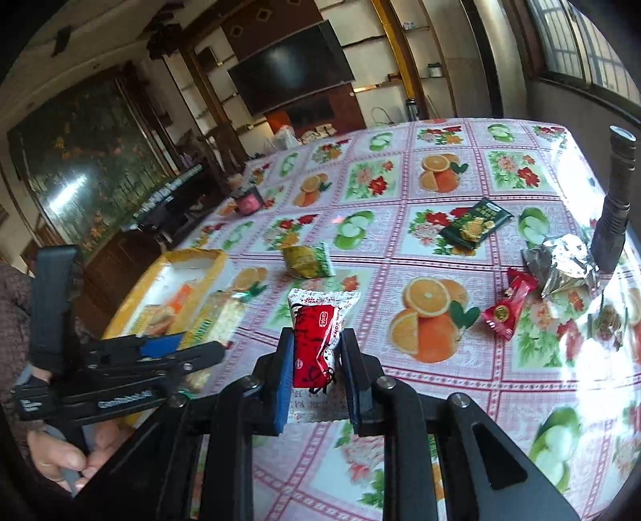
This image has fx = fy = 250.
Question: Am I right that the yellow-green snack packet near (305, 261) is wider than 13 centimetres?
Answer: No

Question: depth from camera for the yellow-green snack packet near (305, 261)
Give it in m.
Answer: 0.281 metres

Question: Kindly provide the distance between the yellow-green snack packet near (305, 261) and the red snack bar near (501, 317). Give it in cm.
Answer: 21.0 centimetres

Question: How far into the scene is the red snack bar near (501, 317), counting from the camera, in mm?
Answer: 156 millimetres

